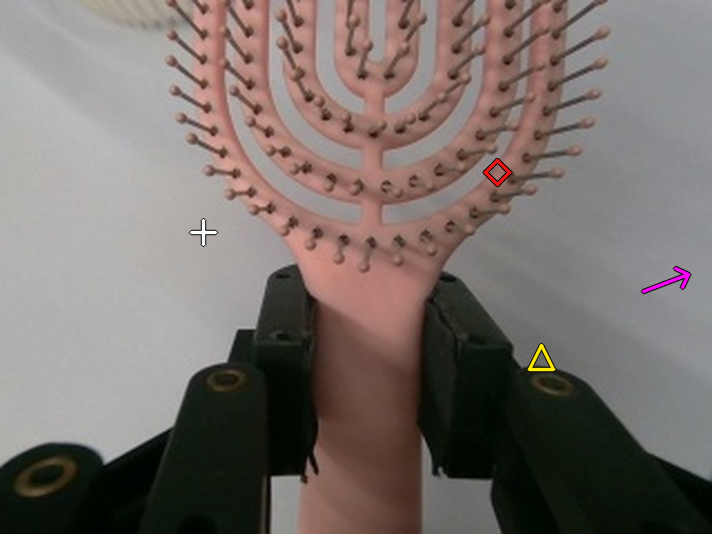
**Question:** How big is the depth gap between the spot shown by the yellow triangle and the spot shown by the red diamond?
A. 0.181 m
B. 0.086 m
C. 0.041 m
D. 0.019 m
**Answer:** B.

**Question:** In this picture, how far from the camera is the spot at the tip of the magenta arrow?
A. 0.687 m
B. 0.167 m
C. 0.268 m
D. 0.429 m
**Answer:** B.

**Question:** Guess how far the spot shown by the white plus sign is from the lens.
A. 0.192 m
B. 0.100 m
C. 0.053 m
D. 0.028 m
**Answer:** A.

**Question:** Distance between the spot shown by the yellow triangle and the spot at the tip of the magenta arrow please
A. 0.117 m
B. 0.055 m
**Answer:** B.

